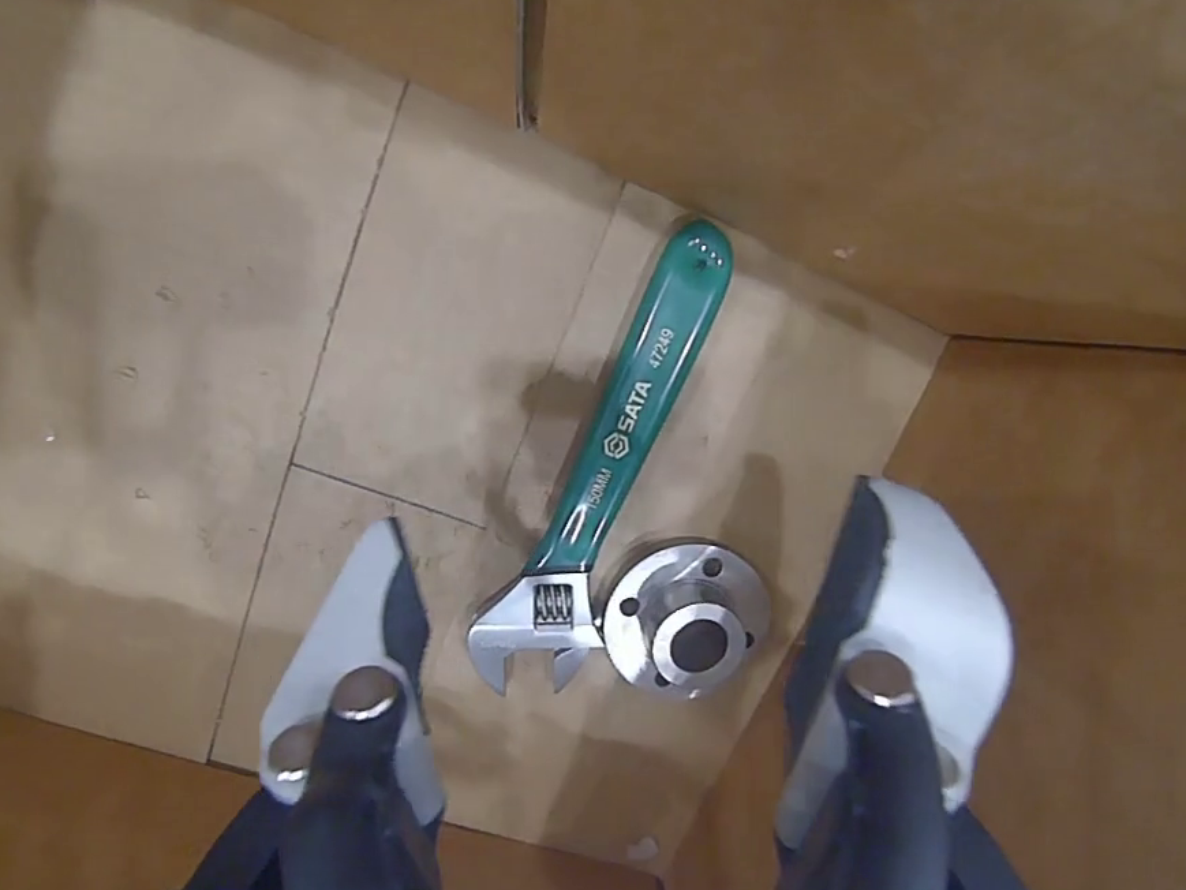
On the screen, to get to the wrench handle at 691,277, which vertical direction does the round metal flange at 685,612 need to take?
up
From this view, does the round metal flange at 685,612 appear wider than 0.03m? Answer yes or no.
yes
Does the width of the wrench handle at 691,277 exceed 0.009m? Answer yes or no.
yes
